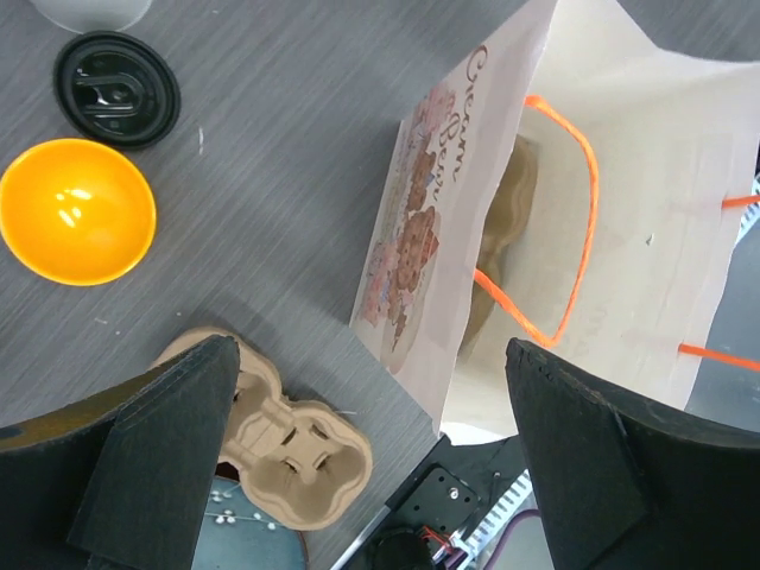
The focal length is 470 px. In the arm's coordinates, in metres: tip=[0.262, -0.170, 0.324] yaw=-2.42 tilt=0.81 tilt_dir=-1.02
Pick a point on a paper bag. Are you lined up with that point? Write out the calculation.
Paper bag: pixel (669, 121)
Spot straight below the gripper: (317, 281)
Offset right in the picture ≈ 0.188 m
Offset up in the picture ≈ 0.103 m
Picture right, in the arm's axes = (cos(yaw), sin(yaw)) = (cos(-2.42), sin(-2.42)) = (-0.751, -0.661)
Picture up, in the arm's axes = (-sin(yaw), cos(yaw)) = (0.661, -0.751)
Move = offset right × picture right + offset up × picture up = 0.188 × (-0.751, -0.661) + 0.103 × (0.661, -0.751) = (-0.073, -0.202) m
Goal = tip + move = (0.262, -0.170) + (-0.073, -0.202) = (0.189, -0.372) m
Length of the move = √((-0.073)² + (-0.202)²) = 0.215 m
Lined up (within 0.02 m)? 0.215 ≥ 0.02, so no
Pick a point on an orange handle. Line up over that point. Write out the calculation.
Orange handle: pixel (534, 101)
Spot straight below the gripper: (317, 281)
Offset right in the picture ≈ 0.079 m
Offset up in the picture ≈ 0.094 m
Picture right, in the arm's axes = (cos(yaw), sin(yaw)) = (cos(-2.42), sin(-2.42)) = (-0.751, -0.661)
Picture up, in the arm's axes = (-sin(yaw), cos(yaw)) = (0.661, -0.751)
Move = offset right × picture right + offset up × picture up = 0.079 × (-0.751, -0.661) + 0.094 × (0.661, -0.751) = (0.003, -0.123) m
Goal = tip + move = (0.262, -0.170) + (0.003, -0.123) = (0.265, -0.293) m
Length of the move = √(0.003² + (-0.123)²) = 0.123 m
Lined up to begin with (within 0.02 m)? 0.123 ≥ 0.02, so no
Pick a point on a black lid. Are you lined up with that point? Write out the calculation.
Black lid: pixel (116, 92)
Spot straight below the gripper: (317, 281)
Offset right in the picture ≈ -0.159 m
Offset up in the picture ≈ 0.154 m
Picture right, in the arm's axes = (cos(yaw), sin(yaw)) = (cos(-2.42), sin(-2.42)) = (-0.751, -0.661)
Picture up, in the arm's axes = (-sin(yaw), cos(yaw)) = (0.661, -0.751)
Move = offset right × picture right + offset up × picture up = -0.159 × (-0.751, -0.661) + 0.154 × (0.661, -0.751) = (0.221, -0.011) m
Goal = tip + move = (0.262, -0.170) + (0.221, -0.011) = (0.483, -0.181) m
Length of the move = √(0.221² + (-0.011)²) = 0.221 m
Lined up (within 0.02 m)? 0.221 ≥ 0.02, so no
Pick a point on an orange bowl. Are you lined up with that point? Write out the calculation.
Orange bowl: pixel (77, 204)
Spot straight below the gripper: (317, 281)
Offset right in the picture ≈ -0.198 m
Offset up in the picture ≈ 0.067 m
Picture right, in the arm's axes = (cos(yaw), sin(yaw)) = (cos(-2.42), sin(-2.42)) = (-0.751, -0.661)
Picture up, in the arm's axes = (-sin(yaw), cos(yaw)) = (0.661, -0.751)
Move = offset right × picture right + offset up × picture up = -0.198 × (-0.751, -0.661) + 0.067 × (0.661, -0.751) = (0.193, 0.081) m
Goal = tip + move = (0.262, -0.170) + (0.193, 0.081) = (0.455, -0.089) m
Length of the move = √(0.193² + 0.081²) = 0.209 m
Lined up (within 0.02 m)? 0.209 ≥ 0.02, so no
